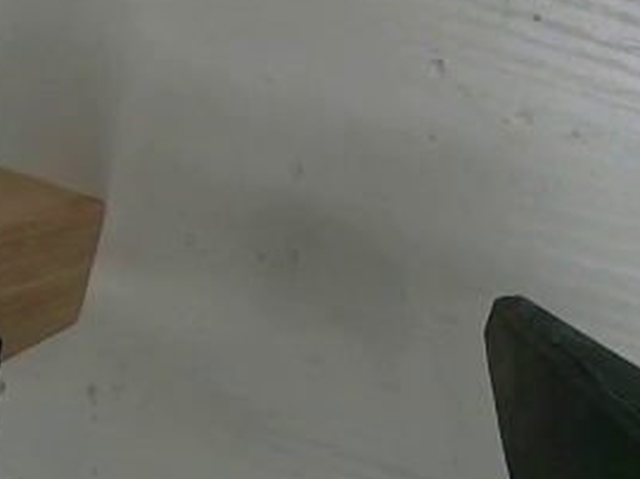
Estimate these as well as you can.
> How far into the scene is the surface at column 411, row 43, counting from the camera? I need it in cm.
19.4 cm.
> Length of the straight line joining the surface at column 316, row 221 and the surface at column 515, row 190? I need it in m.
0.042 m.
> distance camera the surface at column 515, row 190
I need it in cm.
19.4 cm.
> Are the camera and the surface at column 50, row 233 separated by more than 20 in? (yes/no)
No.
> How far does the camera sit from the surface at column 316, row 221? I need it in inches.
8.0 in.
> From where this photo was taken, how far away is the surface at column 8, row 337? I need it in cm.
18.0 cm.
